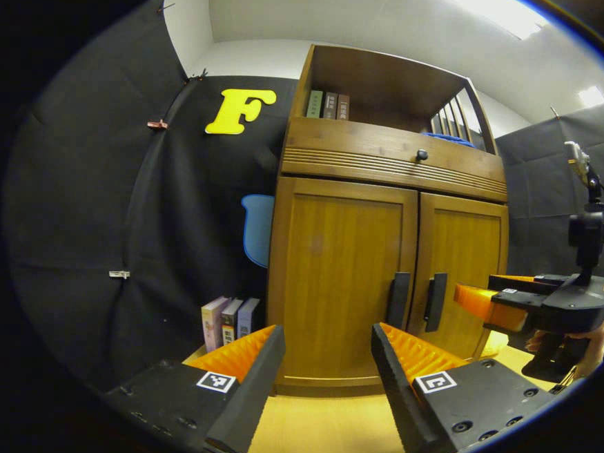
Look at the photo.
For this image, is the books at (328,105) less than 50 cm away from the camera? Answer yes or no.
No.
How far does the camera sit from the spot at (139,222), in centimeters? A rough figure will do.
70 cm.
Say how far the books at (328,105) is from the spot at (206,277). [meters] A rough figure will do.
0.87 m.
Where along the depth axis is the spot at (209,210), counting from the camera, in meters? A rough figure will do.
0.82 m.
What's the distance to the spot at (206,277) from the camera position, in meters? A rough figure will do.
0.81 m.
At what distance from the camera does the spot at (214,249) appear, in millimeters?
820 mm.
